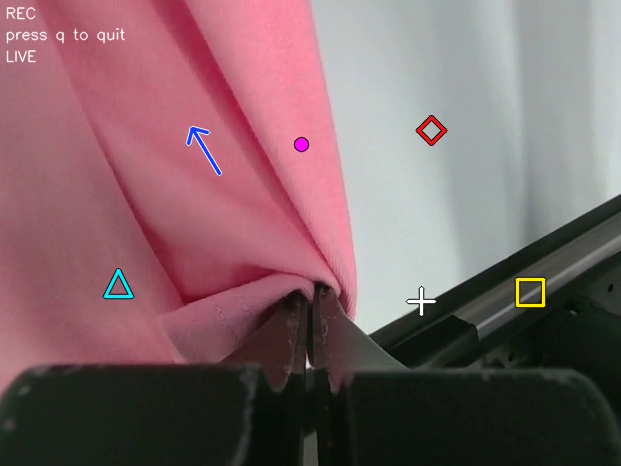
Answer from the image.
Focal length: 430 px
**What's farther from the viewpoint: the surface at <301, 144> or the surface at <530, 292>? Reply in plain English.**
The surface at <530, 292> sits farther back.

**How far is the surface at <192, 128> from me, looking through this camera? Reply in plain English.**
Approximately 13.4cm.

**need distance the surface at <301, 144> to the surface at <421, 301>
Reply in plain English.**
roughly 12.3cm

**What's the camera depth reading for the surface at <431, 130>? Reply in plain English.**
Depth: 20.1cm.

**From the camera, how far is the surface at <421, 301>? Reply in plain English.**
It's about 22.5cm away.

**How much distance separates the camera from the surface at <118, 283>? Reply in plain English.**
About 13.5cm from the camera.

